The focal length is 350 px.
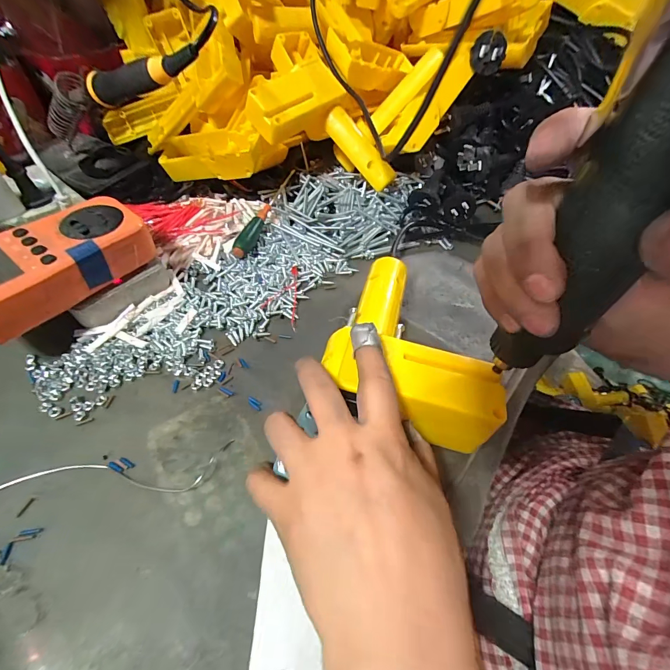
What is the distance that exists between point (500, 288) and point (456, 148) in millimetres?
310

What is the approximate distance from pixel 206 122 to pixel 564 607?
1.812 feet

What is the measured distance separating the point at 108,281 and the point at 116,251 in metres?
0.025

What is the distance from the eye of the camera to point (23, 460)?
0.726 feet

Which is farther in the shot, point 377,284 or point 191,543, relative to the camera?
point 377,284

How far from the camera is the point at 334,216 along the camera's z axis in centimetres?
37.4

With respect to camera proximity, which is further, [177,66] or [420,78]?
[420,78]

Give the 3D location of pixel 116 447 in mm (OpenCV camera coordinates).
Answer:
(-143, 73, 229)

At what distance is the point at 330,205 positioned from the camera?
391mm

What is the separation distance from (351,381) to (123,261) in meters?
0.202

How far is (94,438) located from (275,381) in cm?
12.4

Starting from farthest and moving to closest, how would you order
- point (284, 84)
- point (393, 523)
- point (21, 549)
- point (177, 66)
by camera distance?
point (284, 84), point (177, 66), point (21, 549), point (393, 523)

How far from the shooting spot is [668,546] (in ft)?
0.534

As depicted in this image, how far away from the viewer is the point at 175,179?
403mm

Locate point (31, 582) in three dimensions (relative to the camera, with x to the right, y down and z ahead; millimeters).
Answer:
(-159, 130, 184)

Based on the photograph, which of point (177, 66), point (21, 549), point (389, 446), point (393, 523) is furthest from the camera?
point (177, 66)

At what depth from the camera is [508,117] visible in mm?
411

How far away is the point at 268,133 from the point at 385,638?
1.263 feet

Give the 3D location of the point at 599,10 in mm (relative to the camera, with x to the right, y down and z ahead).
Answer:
(307, -376, 406)

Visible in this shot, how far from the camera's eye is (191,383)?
0.258 m

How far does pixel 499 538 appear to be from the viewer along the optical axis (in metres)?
0.258

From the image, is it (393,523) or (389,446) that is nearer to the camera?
(393,523)

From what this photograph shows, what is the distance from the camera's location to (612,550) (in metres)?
0.176
